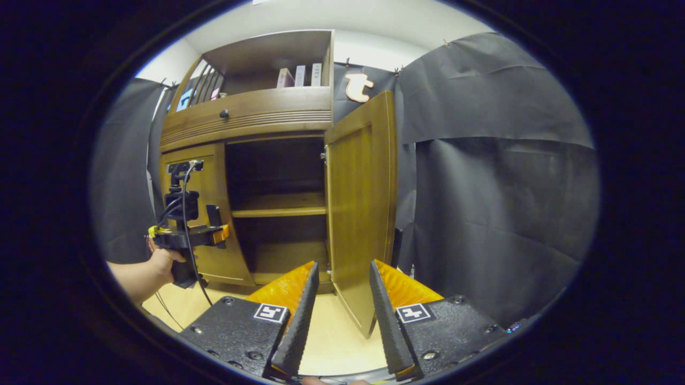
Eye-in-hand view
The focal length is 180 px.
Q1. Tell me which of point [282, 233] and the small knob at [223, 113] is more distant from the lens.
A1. As for point [282, 233] and the small knob at [223, 113], the farther away is point [282, 233].

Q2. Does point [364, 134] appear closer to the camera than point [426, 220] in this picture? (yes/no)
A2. yes

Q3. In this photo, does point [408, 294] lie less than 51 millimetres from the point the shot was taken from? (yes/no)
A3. no

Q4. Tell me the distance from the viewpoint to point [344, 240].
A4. From the lens, point [344, 240] is about 328 millimetres away.

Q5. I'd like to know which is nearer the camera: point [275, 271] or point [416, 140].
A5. Between point [275, 271] and point [416, 140], the one closer to the camera is point [275, 271].

